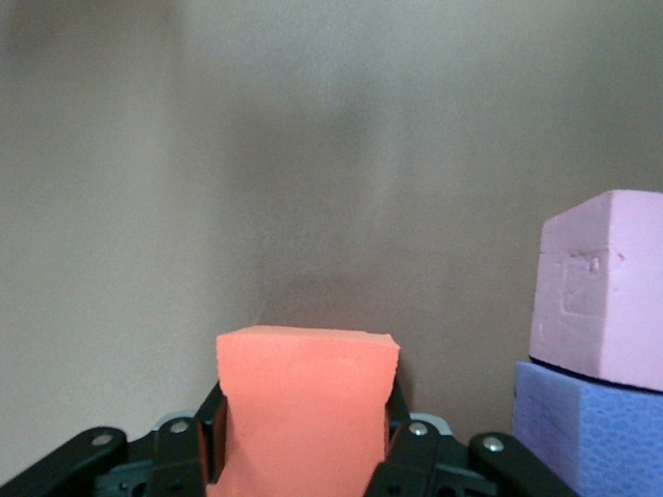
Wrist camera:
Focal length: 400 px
> How far into the scene is the spot at (603, 72), counting from the camera (cm)? Digits only.
19.6
> Depth of the spot at (395, 435) from the viewer (cm)? Digits only.
11.3
> I'd like the distance from the camera to the spot at (541, 153). (Unit: cm) Digits only.
19.3
